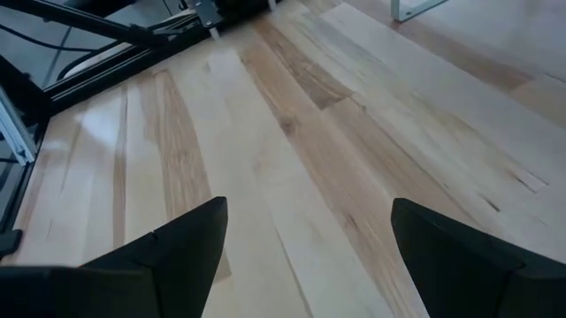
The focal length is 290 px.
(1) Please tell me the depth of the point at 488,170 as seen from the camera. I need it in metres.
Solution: The depth is 0.201 m.
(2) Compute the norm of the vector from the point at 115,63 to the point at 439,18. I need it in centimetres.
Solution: My estimate is 50.2 cm.
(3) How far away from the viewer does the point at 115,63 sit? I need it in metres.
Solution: 0.496 m from the camera.
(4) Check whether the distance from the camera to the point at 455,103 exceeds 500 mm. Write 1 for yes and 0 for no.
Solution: 0
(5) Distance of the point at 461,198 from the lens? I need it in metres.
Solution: It's roughly 0.195 m from the lens.
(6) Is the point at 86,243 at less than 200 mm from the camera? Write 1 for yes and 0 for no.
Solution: 0
